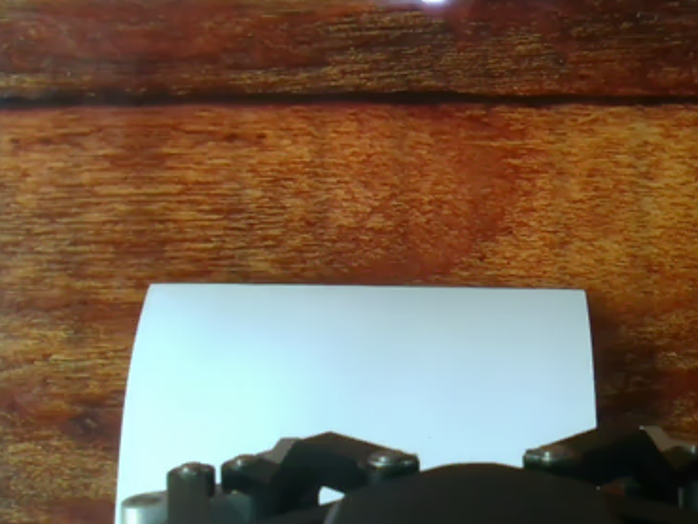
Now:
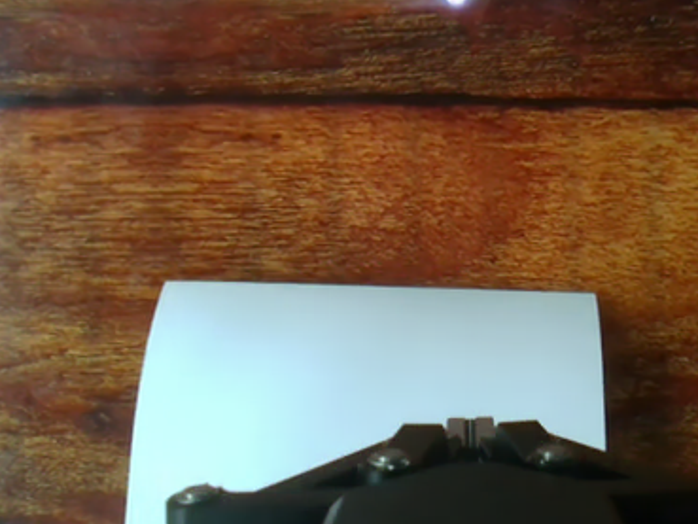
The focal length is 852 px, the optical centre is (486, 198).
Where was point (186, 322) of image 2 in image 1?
[173, 324]
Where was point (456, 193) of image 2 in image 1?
[444, 192]
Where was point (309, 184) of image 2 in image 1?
[295, 184]
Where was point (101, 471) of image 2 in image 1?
[87, 477]
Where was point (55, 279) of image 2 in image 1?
[37, 283]
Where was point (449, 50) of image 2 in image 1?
[435, 47]
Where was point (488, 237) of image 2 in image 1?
[477, 235]
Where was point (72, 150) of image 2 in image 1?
[53, 152]
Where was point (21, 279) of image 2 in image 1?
[3, 283]
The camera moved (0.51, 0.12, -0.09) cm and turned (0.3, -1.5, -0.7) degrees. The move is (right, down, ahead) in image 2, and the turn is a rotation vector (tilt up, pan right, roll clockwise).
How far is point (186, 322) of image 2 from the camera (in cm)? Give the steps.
In image 1: (173, 324)
Lens distortion: small
With the camera's turn undone = (173, 324) rotated by (-0.3, 1.5, 0.7) degrees = (196, 324)
Shift in x = 196 - 186 = 10 px
Pixels from centre = 196 - 486 = -290 px
Depth = (focal length × move right - pixels from centre × move ahead) / shift = (852 × 0.51 - (-290) × (-0.09)) / 10 = (434.52 - 26.1) / 10 = 408.42 / 10 = 40.8 cm
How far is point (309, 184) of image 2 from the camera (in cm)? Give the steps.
In image 1: (295, 184)
Lens distortion: small
With the camera's turn undone = (295, 184) rotated by (-0.3, 1.5, 0.7) degrees = (318, 186)
Shift in x = 318 - 309 = 9 px, too small to triangulate
Estimated depth ≈ 42.2 cm
